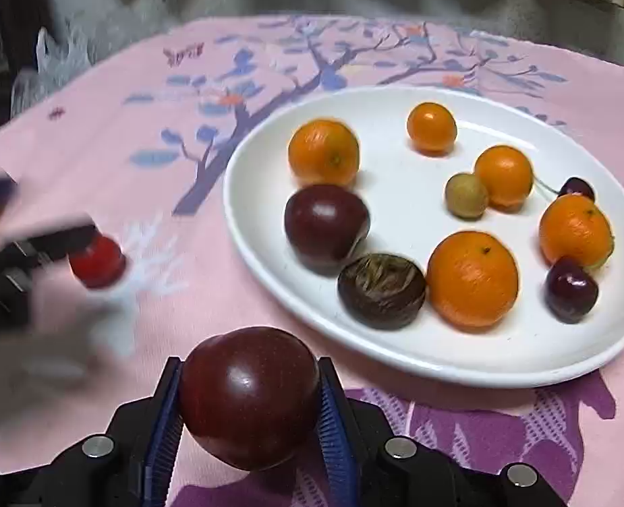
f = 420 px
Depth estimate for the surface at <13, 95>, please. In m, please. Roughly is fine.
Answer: About 0.91 metres.
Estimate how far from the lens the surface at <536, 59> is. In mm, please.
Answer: About 468 millimetres.
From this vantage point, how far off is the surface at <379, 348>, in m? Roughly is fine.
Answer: About 0.14 metres.
